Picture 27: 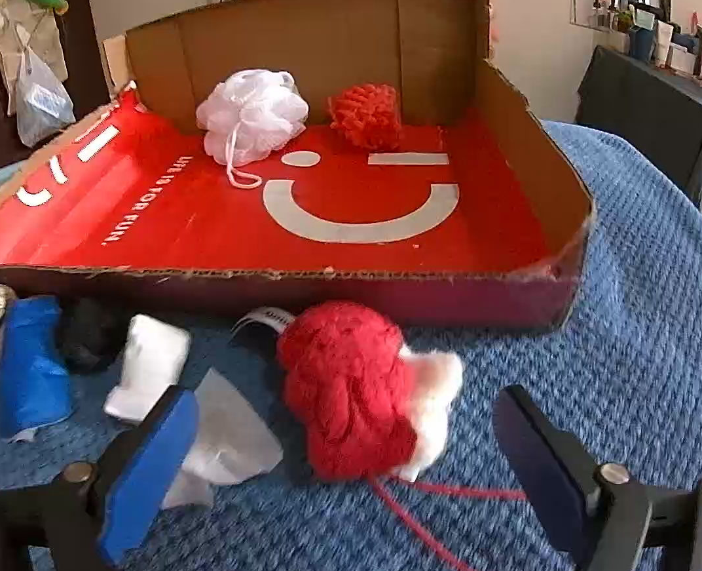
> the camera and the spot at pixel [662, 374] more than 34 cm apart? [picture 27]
No.
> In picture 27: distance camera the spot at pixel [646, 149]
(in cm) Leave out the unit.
73.8
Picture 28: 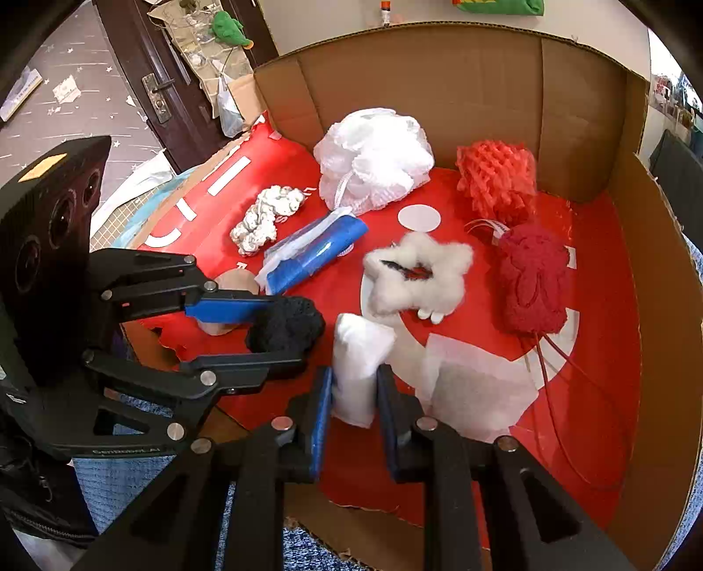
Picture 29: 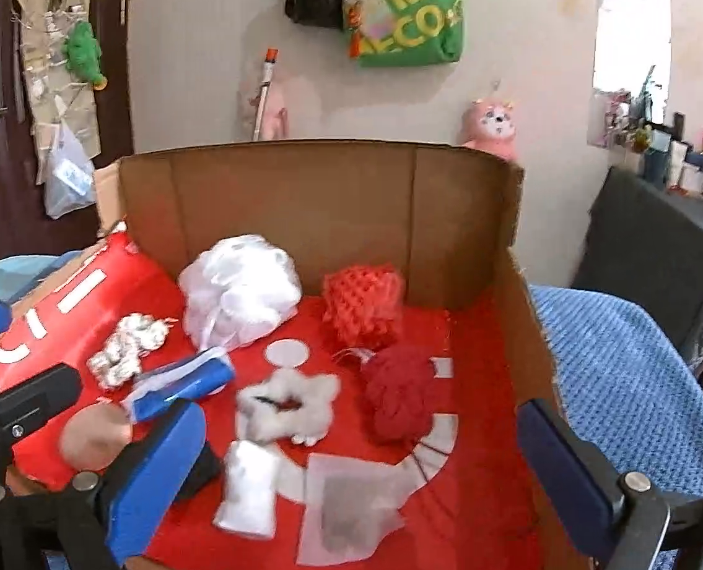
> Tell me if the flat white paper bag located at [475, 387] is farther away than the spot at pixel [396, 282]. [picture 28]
No.
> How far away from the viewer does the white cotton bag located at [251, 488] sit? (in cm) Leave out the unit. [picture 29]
15.8
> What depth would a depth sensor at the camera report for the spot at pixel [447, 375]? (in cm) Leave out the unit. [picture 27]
14.2
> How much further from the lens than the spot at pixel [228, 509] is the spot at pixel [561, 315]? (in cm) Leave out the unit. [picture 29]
16.8
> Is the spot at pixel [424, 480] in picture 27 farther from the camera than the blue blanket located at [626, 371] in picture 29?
No.
